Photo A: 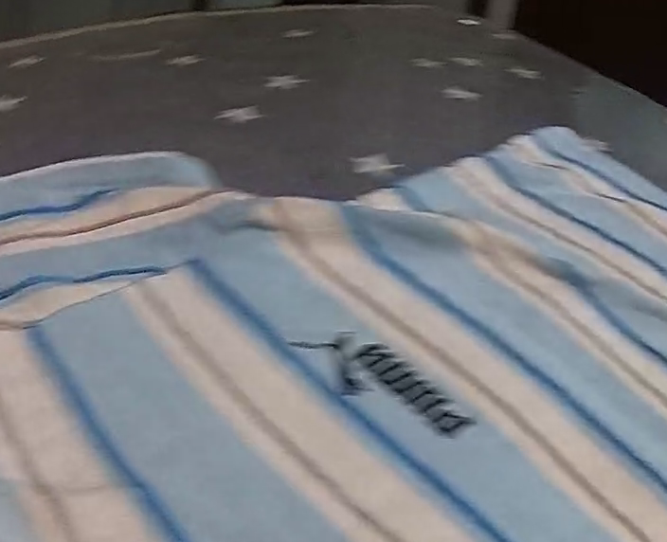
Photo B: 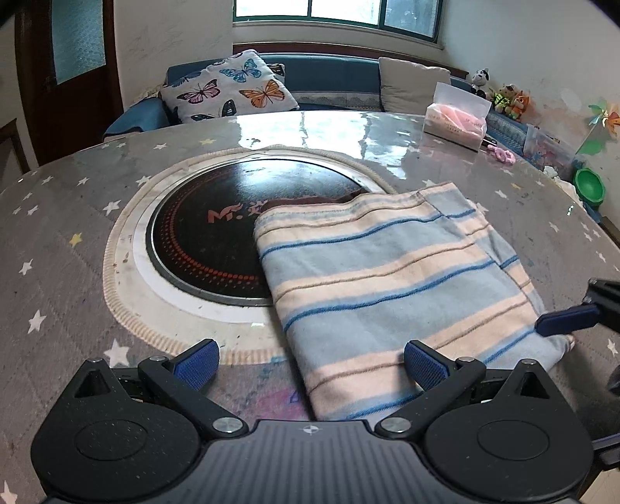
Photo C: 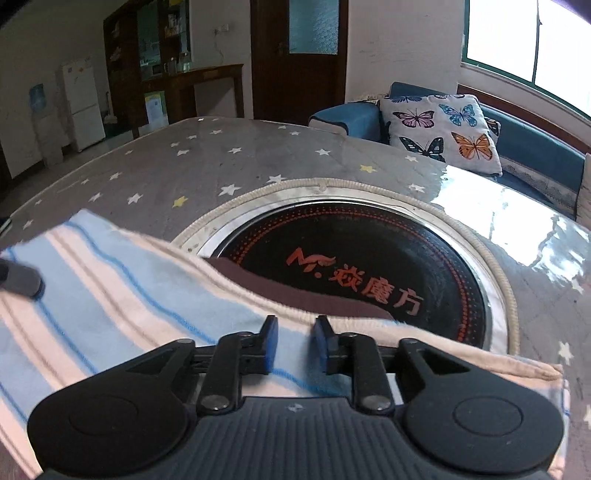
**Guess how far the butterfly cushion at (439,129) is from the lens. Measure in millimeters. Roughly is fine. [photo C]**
1114mm.

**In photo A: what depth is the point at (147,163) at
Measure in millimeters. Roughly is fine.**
297mm.

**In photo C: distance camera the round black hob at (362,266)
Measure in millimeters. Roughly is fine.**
217mm.

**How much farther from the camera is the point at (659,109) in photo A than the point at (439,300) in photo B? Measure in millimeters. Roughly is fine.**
391mm.

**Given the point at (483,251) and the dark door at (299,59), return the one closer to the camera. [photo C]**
The point at (483,251).

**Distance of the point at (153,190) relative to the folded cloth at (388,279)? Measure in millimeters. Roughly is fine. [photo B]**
281mm.

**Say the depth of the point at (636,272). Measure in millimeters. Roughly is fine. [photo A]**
302mm.

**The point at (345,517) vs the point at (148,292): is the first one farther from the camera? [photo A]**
No.

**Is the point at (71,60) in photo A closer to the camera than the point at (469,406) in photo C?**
No.

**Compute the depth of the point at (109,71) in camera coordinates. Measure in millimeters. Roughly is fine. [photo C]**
2808mm.

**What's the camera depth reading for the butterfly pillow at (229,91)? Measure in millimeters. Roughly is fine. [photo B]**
1198mm.

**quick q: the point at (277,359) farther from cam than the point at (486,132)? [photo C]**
No.

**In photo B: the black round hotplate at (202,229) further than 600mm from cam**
No.

